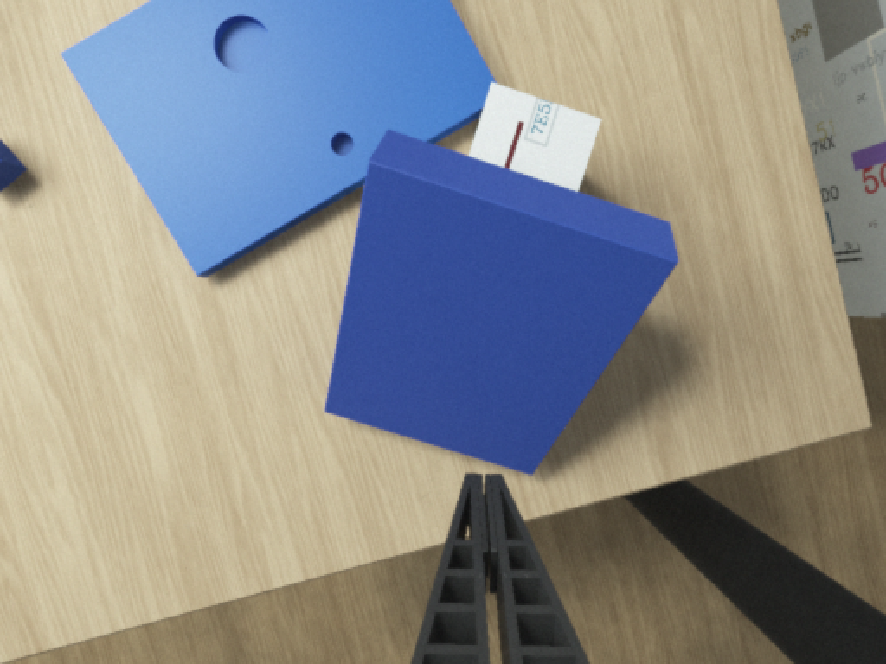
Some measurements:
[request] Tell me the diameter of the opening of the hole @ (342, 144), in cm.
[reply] 1.2 cm
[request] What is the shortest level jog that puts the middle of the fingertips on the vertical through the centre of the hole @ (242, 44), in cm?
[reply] 21.2 cm
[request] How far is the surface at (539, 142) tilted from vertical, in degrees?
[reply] 90 degrees
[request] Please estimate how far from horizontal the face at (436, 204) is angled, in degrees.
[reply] 41 degrees
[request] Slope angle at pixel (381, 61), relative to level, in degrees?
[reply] 0 degrees
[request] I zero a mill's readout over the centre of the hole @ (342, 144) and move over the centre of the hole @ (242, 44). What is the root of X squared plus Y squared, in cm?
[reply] 6.8 cm
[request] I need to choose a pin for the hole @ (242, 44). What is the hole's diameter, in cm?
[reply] 2.8 cm
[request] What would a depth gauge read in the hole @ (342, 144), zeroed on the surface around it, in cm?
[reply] 0.8 cm
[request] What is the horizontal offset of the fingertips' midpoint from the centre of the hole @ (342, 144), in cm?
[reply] 14.7 cm
